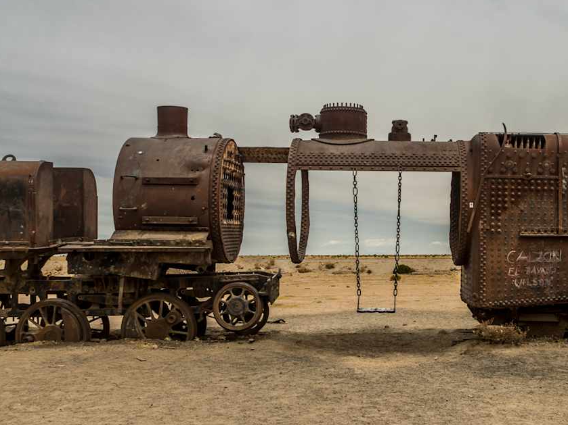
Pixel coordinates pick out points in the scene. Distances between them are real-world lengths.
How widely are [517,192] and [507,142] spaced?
841 millimetres

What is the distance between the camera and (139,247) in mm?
10915

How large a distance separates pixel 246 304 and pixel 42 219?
376 cm

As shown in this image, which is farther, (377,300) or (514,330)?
(377,300)

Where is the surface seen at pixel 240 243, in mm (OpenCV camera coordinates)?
(-811, 615, 12696)

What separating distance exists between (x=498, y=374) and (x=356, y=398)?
85.8 inches

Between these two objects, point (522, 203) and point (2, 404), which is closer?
point (2, 404)

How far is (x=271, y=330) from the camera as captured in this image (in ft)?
41.4

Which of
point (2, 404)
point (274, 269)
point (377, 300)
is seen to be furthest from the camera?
point (274, 269)

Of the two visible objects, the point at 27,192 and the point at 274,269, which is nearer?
the point at 27,192

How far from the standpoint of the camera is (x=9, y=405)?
25.4 ft

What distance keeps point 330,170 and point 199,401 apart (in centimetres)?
447

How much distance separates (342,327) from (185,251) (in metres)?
4.18

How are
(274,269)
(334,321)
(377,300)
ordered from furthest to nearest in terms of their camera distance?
1. (274,269)
2. (377,300)
3. (334,321)

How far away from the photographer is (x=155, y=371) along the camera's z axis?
9040 mm

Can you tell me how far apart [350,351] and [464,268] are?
107 inches

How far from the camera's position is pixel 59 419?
7091mm

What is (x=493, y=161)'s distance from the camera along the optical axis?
33.0 ft

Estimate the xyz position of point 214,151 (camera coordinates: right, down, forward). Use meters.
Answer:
(-1.15, -1.06, 11.32)

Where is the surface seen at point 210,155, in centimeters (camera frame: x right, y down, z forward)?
(-121, -97, 1127)

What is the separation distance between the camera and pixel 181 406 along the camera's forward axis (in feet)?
23.9

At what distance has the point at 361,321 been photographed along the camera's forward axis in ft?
47.7

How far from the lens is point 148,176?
11364mm
